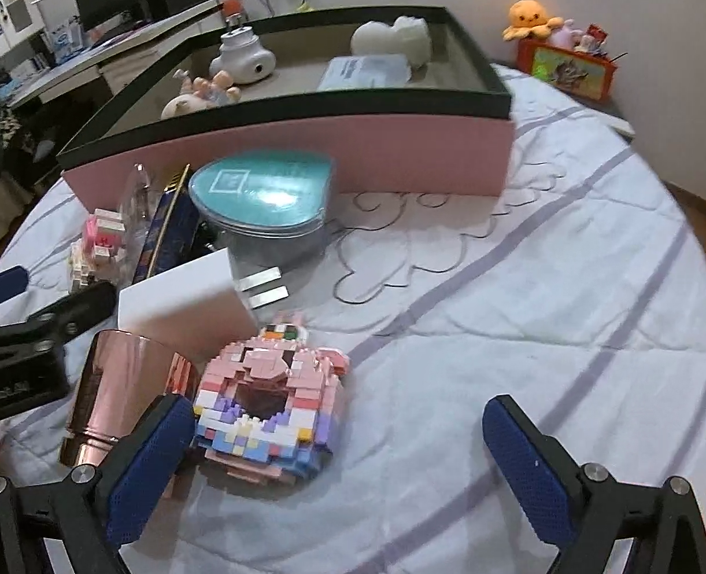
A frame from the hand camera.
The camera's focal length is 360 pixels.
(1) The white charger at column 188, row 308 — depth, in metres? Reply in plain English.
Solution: The white charger at column 188, row 308 is at a depth of 0.116 m.
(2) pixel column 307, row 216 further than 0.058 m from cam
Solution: Yes
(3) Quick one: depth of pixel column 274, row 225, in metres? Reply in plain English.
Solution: The picture puts pixel column 274, row 225 at a depth of 0.139 m.
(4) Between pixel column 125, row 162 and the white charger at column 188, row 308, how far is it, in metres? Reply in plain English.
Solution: distance from the white charger at column 188, row 308 to pixel column 125, row 162 is roughly 0.128 m
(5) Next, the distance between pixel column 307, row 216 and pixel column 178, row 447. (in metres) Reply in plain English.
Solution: The estimated distance from pixel column 178, row 447 to pixel column 307, row 216 is 0.097 m.
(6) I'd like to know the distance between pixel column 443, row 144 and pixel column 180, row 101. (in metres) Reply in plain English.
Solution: Pixel column 180, row 101 lies at a distance from pixel column 443, row 144 of about 0.181 m.
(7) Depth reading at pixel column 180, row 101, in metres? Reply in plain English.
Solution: Looking through the camera, pixel column 180, row 101 is about 0.204 m away.
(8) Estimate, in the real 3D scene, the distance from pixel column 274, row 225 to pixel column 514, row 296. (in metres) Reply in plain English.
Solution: The straight-line distance between pixel column 274, row 225 and pixel column 514, row 296 is 0.103 m.
